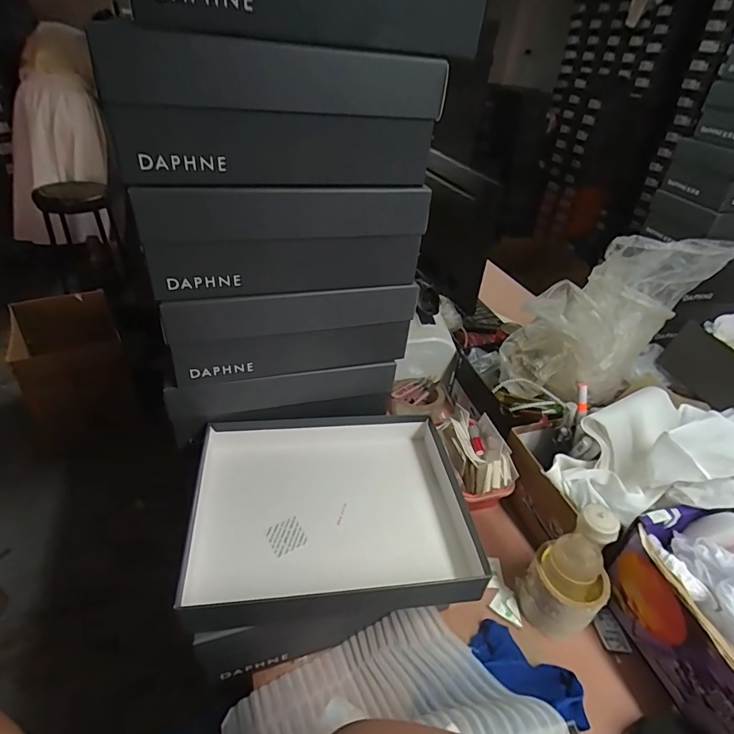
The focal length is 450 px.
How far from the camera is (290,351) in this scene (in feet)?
1.847

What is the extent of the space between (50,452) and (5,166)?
128.1 centimetres

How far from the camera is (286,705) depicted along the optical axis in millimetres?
489

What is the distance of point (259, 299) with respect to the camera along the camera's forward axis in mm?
508

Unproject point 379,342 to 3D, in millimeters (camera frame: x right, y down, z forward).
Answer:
(17, -33, 603)

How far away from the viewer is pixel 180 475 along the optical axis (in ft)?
4.699

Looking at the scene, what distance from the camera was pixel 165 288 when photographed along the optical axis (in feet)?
1.519

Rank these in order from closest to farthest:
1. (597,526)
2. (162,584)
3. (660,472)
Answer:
(597,526), (660,472), (162,584)

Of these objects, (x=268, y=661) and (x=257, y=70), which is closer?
(x=257, y=70)

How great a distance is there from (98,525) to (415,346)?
1.106 metres

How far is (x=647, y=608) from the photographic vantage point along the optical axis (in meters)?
0.531

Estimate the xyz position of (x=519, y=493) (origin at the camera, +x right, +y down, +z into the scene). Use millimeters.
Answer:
(232, 192, 687)

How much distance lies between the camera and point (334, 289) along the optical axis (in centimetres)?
53.4

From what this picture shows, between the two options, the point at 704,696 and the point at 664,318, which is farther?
the point at 664,318

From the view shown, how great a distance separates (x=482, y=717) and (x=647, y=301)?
637 mm

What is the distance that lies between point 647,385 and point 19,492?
65.46 inches

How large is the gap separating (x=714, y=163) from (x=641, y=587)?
2.477 ft

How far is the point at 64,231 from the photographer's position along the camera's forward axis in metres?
1.907

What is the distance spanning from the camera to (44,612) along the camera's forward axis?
1152 millimetres

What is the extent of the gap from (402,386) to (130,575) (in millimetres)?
985

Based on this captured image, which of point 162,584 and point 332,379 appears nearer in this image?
point 332,379

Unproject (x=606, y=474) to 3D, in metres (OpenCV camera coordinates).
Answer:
(0.320, 0.143, 0.606)

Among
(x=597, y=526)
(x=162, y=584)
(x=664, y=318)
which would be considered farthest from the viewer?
(x=162, y=584)
